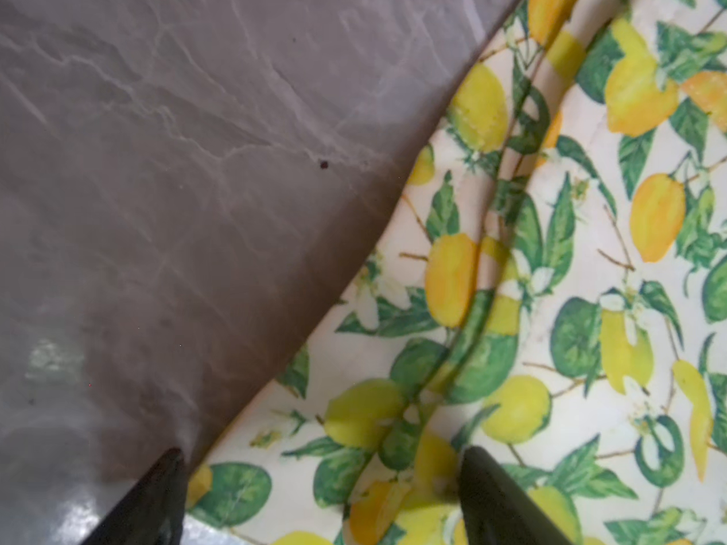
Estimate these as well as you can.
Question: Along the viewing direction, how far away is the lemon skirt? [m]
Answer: About 0.106 m

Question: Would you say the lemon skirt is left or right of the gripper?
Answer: Right

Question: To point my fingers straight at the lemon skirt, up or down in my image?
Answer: Up

